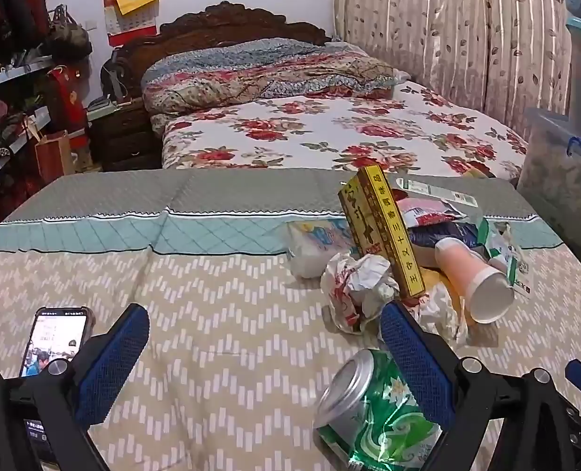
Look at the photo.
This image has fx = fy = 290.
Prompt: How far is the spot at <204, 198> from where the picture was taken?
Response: About 430 mm

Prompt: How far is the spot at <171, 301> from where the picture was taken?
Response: About 264 mm

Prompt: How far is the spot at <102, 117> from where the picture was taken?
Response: About 1389 mm

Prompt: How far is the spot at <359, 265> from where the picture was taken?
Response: About 232 mm

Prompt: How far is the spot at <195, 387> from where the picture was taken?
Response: About 195 mm

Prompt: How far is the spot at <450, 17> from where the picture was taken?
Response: About 1048 mm

